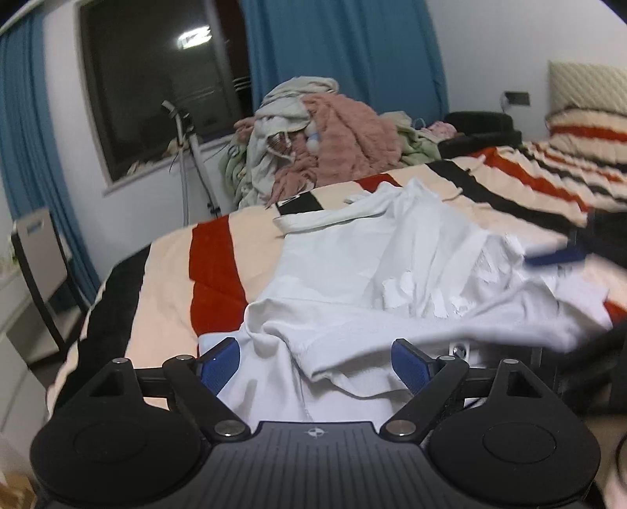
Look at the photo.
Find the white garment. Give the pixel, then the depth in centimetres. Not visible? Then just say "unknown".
(353, 274), 32 centimeters
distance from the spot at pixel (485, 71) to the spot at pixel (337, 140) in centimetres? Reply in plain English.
My estimate is 130 centimeters.
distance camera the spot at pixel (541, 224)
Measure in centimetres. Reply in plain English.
The camera is 35 centimeters from the spot at pixel (541, 224).
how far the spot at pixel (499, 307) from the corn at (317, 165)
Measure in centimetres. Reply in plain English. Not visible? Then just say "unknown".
unknown
